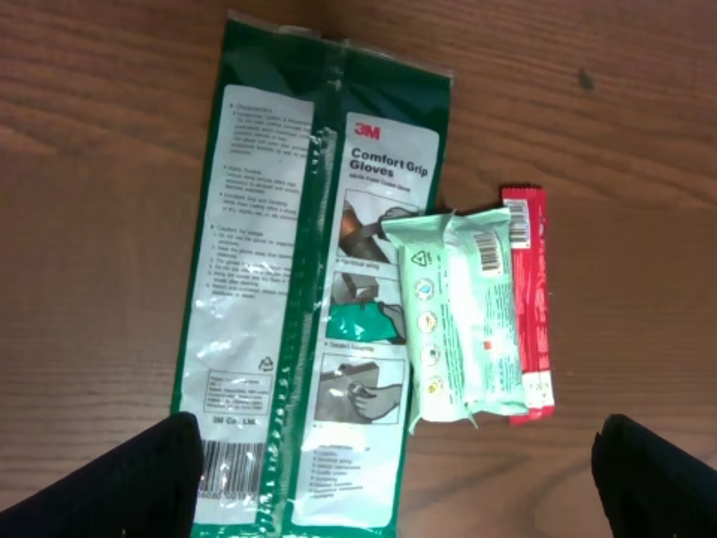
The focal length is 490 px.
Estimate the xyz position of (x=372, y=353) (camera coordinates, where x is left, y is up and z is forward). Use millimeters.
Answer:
(-9, -49, 282)

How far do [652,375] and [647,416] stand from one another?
0.098 ft

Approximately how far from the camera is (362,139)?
0.28 metres

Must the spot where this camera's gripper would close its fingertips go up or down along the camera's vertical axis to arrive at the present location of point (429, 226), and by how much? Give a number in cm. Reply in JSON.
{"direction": "up", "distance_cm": 5.9}

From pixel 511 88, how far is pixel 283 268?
19.3 centimetres

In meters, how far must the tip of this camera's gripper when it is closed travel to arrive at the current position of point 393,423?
0.20

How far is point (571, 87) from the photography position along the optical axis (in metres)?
0.33

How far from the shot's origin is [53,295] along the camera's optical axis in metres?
0.26

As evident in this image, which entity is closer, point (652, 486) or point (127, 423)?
point (652, 486)

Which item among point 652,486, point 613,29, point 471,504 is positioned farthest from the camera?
point 613,29

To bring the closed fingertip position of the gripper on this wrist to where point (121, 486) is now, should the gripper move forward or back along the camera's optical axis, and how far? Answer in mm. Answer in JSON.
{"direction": "back", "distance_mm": 19}

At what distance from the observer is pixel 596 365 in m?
0.33

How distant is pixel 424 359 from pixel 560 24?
9.83 inches

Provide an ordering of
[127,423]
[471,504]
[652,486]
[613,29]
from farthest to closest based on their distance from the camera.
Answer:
1. [613,29]
2. [471,504]
3. [127,423]
4. [652,486]

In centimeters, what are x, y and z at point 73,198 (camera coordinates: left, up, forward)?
(14.9, 3.7, 26.6)

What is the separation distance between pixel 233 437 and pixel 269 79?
20.0 cm

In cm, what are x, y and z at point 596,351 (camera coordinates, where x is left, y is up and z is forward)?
(-16.9, -5.9, 33.2)

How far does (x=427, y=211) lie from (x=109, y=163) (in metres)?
0.18

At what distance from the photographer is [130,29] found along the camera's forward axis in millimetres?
271

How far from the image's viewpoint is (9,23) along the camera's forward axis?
0.853ft

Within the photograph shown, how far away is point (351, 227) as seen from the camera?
280 mm

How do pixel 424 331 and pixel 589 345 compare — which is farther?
pixel 589 345

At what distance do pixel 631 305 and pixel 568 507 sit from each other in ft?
0.49

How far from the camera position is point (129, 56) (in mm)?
271

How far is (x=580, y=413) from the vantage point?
32.9cm

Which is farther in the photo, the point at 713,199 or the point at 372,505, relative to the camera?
the point at 713,199

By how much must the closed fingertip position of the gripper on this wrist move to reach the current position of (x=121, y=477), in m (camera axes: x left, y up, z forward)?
(0.042, 0.002, -0.019)
